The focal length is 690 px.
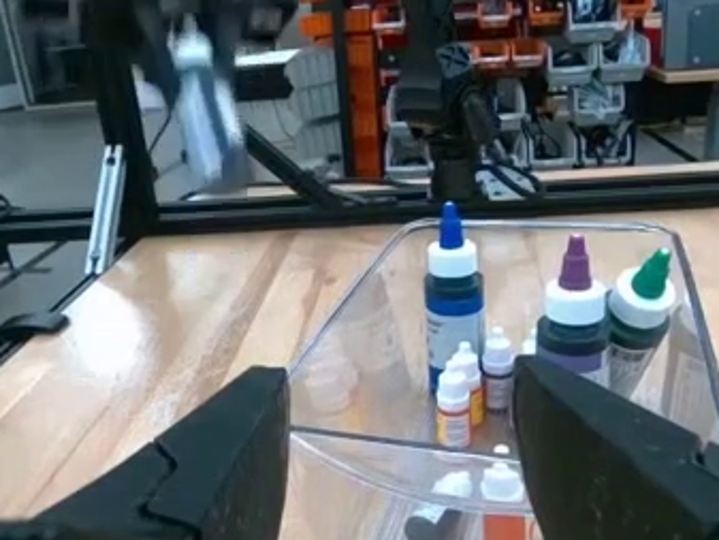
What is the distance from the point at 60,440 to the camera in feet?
1.369

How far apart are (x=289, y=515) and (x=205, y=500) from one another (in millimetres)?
302

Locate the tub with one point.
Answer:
[506, 389]

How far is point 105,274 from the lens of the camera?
0.686 m

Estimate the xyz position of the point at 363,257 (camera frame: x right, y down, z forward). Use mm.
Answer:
(4, -13, 674)

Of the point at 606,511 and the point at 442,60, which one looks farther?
the point at 442,60

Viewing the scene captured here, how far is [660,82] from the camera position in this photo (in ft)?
7.273

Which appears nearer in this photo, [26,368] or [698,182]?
[26,368]

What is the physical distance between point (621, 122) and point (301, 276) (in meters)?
1.945

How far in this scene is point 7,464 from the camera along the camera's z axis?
398 millimetres

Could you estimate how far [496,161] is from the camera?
75.8 cm

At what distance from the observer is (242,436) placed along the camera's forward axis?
0.245 ft

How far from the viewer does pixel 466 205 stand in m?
0.763

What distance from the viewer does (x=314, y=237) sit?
2.434ft

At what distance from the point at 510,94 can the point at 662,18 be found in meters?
0.507

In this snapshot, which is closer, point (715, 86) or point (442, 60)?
point (442, 60)

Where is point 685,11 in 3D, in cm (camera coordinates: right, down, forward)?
(99.9, -79.2, 213.5)

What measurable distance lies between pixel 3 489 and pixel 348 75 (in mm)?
2413
